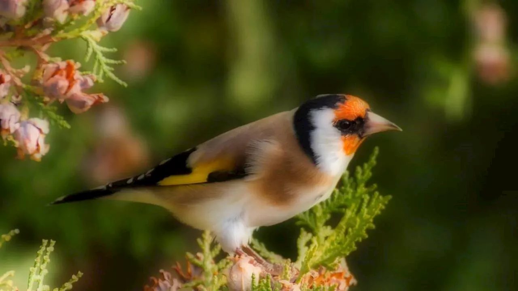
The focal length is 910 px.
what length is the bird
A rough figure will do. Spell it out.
One hundred twenty-five millimetres
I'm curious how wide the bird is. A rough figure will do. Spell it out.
Forty-nine millimetres
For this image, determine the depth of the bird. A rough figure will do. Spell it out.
Three hundred twenty-five millimetres
